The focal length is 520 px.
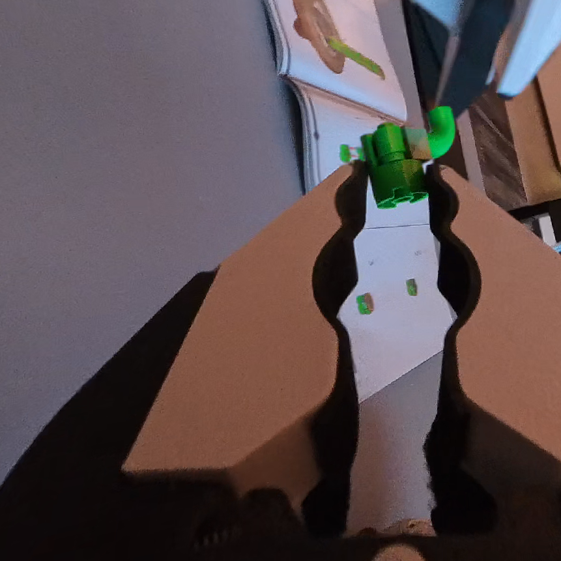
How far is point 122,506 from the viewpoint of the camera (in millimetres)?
70

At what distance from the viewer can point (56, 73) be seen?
7.75 inches

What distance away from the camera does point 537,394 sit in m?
0.069

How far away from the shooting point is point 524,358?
74 millimetres

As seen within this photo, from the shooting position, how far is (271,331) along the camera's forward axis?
87mm

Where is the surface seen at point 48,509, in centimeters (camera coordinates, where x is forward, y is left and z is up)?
(7.1, 2.4, -2.5)

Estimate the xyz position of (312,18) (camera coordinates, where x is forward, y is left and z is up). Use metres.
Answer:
(0.340, -0.022, 0.177)

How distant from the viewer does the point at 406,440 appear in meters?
0.332

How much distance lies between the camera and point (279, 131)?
29.1 centimetres

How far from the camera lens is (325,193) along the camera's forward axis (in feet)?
0.385

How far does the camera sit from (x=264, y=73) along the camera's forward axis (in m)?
0.292
